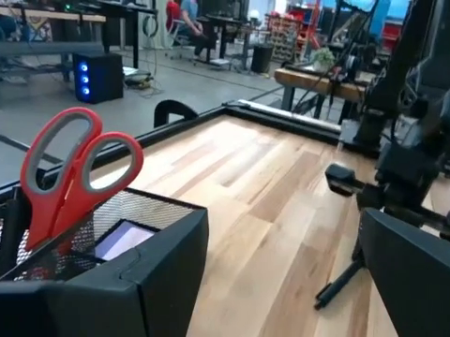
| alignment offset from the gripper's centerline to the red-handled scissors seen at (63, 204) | left by 15 centimetres; down by 4 centimetres |
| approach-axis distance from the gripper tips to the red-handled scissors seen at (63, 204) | 9 centimetres |
